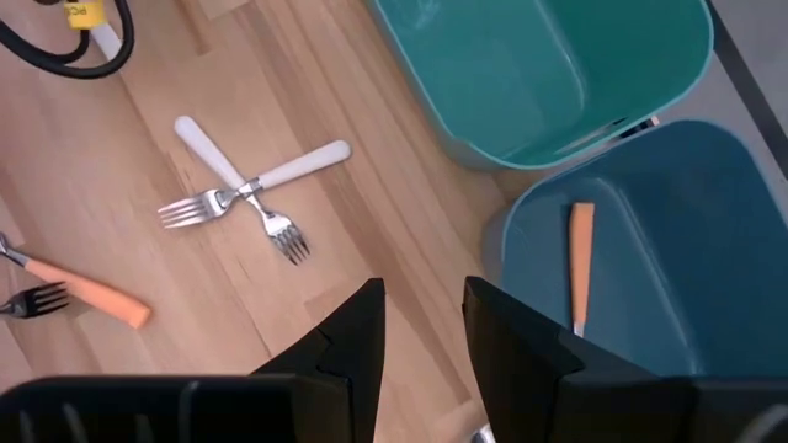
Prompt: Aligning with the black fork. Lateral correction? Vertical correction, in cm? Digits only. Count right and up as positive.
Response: [-31.1, -12.5]

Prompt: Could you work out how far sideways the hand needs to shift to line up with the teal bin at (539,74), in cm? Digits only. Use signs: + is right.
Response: +13.0

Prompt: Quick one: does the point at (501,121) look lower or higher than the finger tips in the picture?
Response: higher

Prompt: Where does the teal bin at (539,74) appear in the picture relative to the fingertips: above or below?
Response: above

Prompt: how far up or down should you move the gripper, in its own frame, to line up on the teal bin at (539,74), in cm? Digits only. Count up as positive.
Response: +5.7

